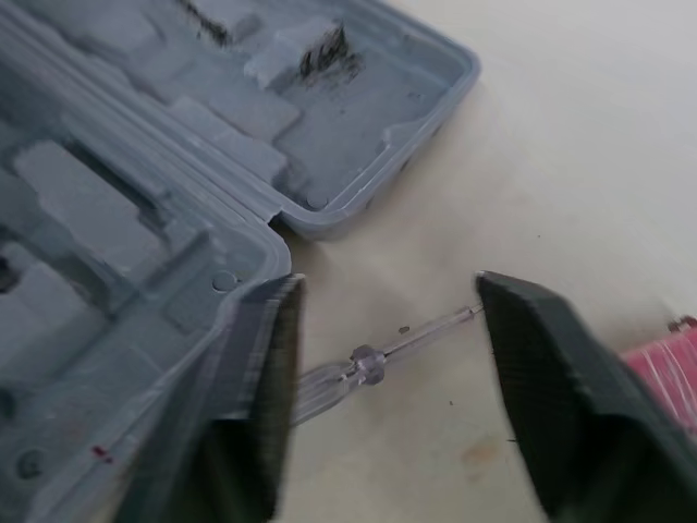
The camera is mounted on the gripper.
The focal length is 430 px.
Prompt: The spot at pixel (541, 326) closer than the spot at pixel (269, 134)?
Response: Yes.

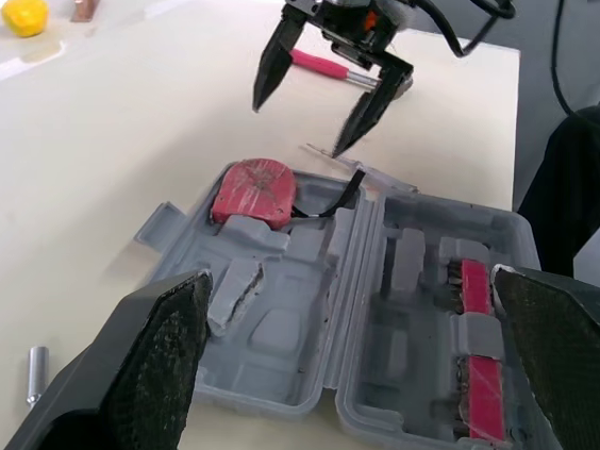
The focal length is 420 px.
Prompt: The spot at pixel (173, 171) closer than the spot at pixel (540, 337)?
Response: No.

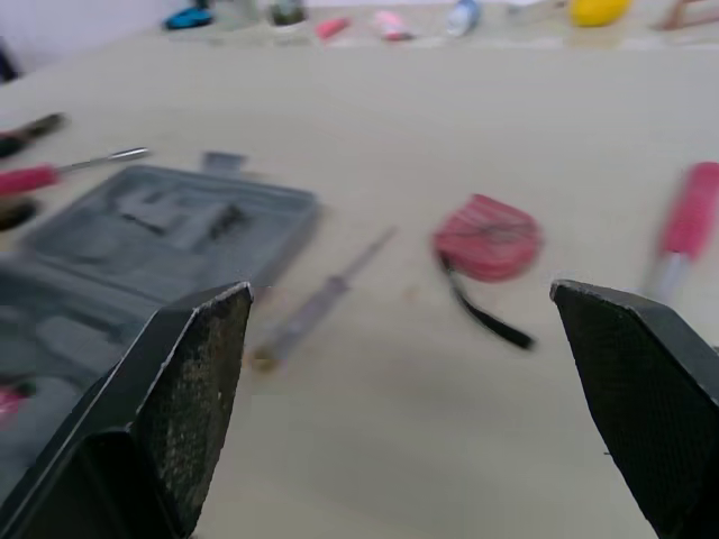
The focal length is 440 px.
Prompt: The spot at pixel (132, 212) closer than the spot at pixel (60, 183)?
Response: Yes.

